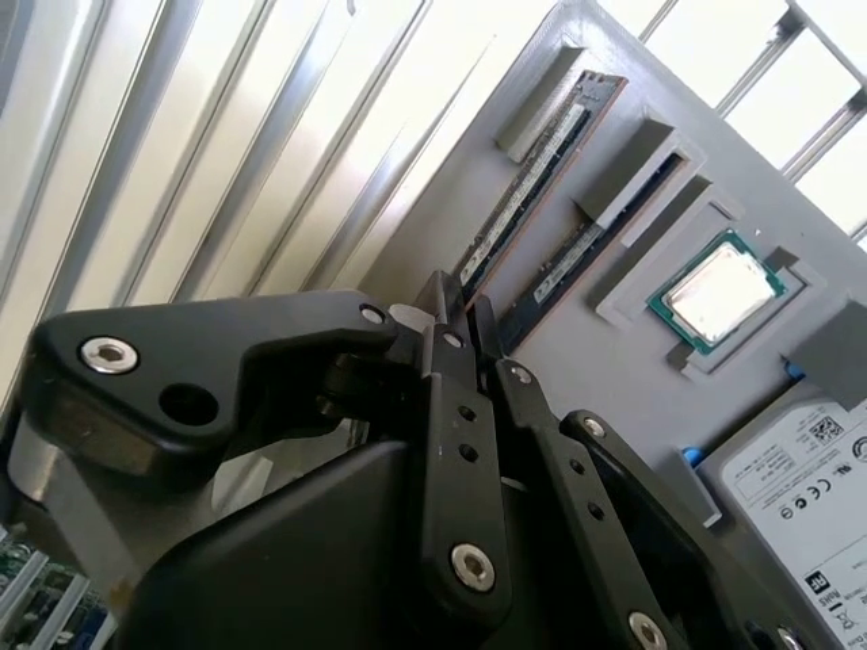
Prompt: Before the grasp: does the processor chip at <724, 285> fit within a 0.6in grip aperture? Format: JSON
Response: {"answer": false}

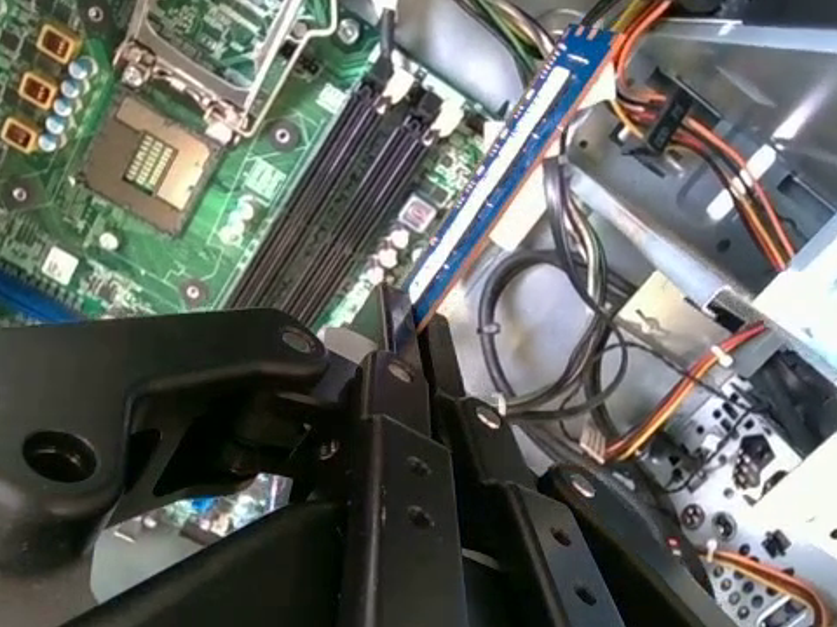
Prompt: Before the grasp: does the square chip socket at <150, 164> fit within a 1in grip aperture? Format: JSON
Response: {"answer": false}

